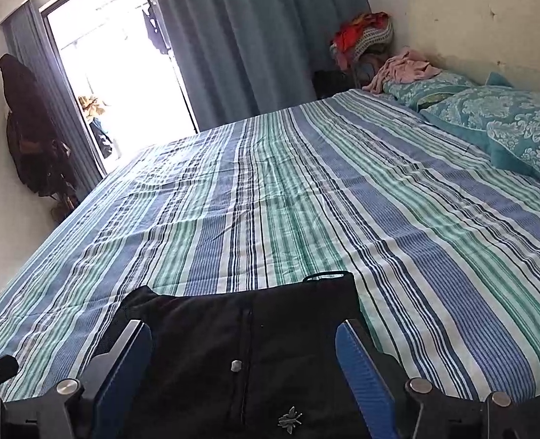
Input: How far back from the lens is the spot at 220,97? Report lengths in feet.
Output: Looks like 8.0 feet.
Input: At what distance from the camera does the spot at 100,88 appear? Report lengths in feet.
Output: 9.7 feet.
Input: Range to the spot at 148,13? Report lengths in feet.
Output: About 8.8 feet.
